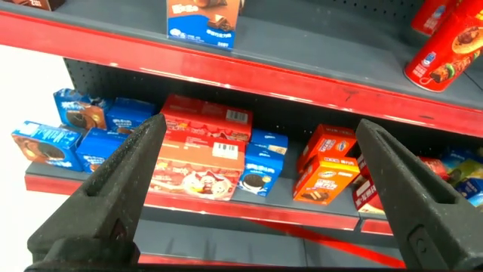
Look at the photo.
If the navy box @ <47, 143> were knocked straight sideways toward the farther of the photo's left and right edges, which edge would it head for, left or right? Right.
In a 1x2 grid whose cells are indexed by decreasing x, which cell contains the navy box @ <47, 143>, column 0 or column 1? Column 1.
